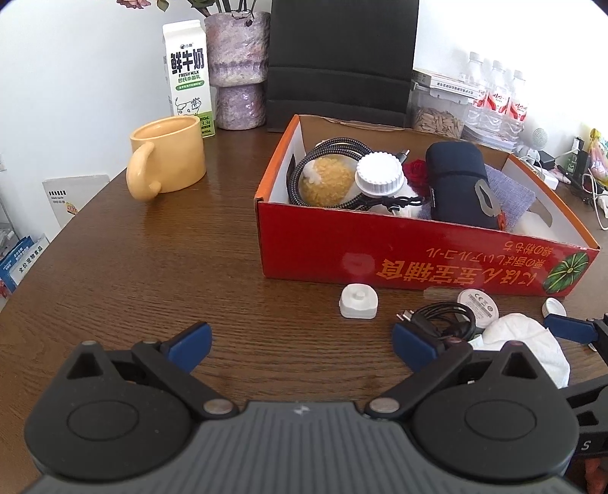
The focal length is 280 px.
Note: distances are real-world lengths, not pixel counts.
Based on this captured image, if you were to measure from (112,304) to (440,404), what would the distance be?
0.771 ft

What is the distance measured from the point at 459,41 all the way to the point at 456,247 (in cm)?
55.0

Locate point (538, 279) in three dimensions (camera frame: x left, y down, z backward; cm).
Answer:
(-21.7, 2.4, -19.3)

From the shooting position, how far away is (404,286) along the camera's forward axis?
0.697 ft

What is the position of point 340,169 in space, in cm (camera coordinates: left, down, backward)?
(-3.5, -7.7, -25.0)

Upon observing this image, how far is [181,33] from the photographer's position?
34.1 centimetres

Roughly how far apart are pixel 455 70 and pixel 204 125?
21.05 inches

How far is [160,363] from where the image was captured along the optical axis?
0.075m

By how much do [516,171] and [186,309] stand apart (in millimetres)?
440

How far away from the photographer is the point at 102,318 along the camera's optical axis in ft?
0.598

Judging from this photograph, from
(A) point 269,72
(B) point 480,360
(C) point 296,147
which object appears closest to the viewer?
(B) point 480,360

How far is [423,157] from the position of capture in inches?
13.99

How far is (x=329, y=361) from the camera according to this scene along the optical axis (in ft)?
0.560

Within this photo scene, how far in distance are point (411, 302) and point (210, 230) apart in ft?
0.640

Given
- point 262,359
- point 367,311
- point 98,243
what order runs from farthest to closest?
point 98,243
point 367,311
point 262,359

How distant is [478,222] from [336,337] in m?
0.173

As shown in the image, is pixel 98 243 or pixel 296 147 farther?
pixel 296 147

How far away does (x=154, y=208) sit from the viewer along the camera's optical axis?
0.976ft

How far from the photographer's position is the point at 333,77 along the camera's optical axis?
0.425 meters

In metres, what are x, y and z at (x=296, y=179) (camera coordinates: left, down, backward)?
(0.005, -0.069, -0.261)

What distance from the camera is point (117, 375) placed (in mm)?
64

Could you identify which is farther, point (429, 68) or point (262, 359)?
point (429, 68)
